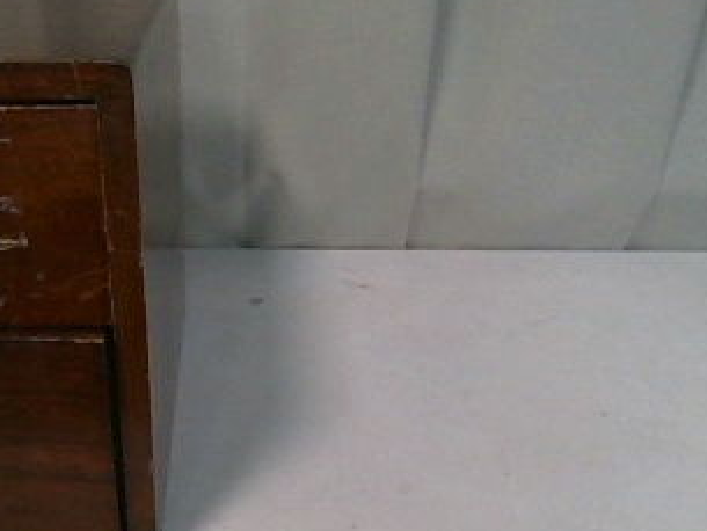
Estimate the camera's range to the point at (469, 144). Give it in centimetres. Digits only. 66.7
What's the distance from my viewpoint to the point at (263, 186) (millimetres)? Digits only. 666
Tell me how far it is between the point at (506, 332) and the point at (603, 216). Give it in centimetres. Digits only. 15.1
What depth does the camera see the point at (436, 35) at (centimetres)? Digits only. 63.0
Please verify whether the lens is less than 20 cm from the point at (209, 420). nope
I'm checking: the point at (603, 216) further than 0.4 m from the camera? yep
